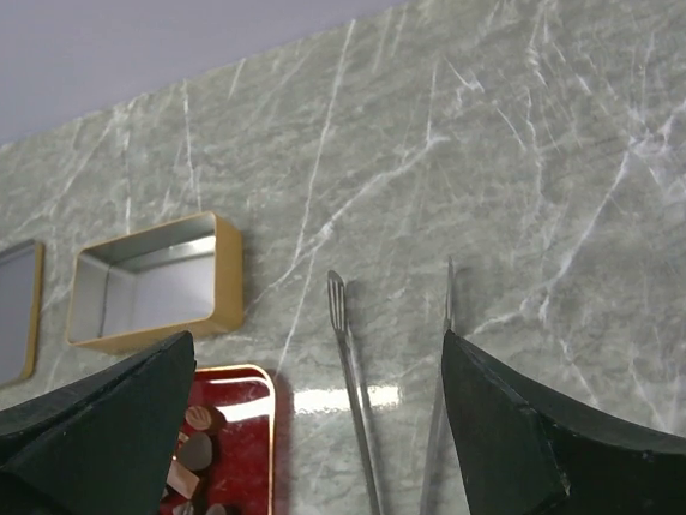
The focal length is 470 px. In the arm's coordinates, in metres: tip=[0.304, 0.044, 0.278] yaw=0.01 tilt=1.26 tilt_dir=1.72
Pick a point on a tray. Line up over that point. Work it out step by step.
Tray: at (254, 445)
Going straight down, the gripper lands at: (455, 415)
Error right in the image ≈ -0.182 m
Error up in the image ≈ -0.023 m
Image right, in the arm's axes = (cos(yaw), sin(yaw)) = (cos(0.01), sin(0.01)) = (1.000, 0.010)
Image up, in the arm's axes = (-sin(yaw), cos(yaw)) = (-0.010, 1.000)
Move = error right · image right + error up · image up = -0.182 · (1.000, 0.010) + (-0.023) · (-0.010, 1.000) = (-0.182, -0.025) m
Target = tip + move = (0.304, 0.044) + (-0.182, -0.025) = (0.122, 0.019) m
Distance to move = √((-0.182)² + (-0.025)²) = 0.184 m
Lined up to begin with (within 0.02 m)? 0.184 ≥ 0.02, so no
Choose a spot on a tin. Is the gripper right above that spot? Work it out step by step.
Tin: at (227, 270)
Going straight down, the gripper lands at: (455, 415)
Error right in the image ≈ -0.205 m
Error up in the image ≈ 0.142 m
Image right, in the arm's axes = (cos(yaw), sin(yaw)) = (cos(0.01), sin(0.01)) = (1.000, 0.010)
Image up, in the arm's axes = (-sin(yaw), cos(yaw)) = (-0.010, 1.000)
Move = error right · image right + error up · image up = -0.205 · (1.000, 0.010) + 0.142 · (-0.010, 1.000) = (-0.206, 0.140) m
Target = tip + move = (0.304, 0.044) + (-0.206, 0.140) = (0.098, 0.184) m
Distance to move = √((-0.206)² + 0.140²) = 0.249 m
Lined up (within 0.02 m)? 0.249 ≥ 0.02, so no
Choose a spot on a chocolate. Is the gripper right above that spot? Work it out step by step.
Chocolate: at (197, 438)
Going straight down, the gripper lands at: (455, 415)
Error right in the image ≈ -0.234 m
Error up in the image ≈ -0.017 m
Image right, in the arm's axes = (cos(yaw), sin(yaw)) = (cos(0.01), sin(0.01)) = (1.000, 0.010)
Image up, in the arm's axes = (-sin(yaw), cos(yaw)) = (-0.010, 1.000)
Move = error right · image right + error up · image up = -0.234 · (1.000, 0.010) + (-0.017) · (-0.010, 1.000) = (-0.234, -0.019) m
Target = tip + move = (0.304, 0.044) + (-0.234, -0.019) = (0.070, 0.025) m
Distance to move = √((-0.234)² + (-0.019)²) = 0.235 m
Lined up (within 0.02 m)? 0.235 ≥ 0.02, so no
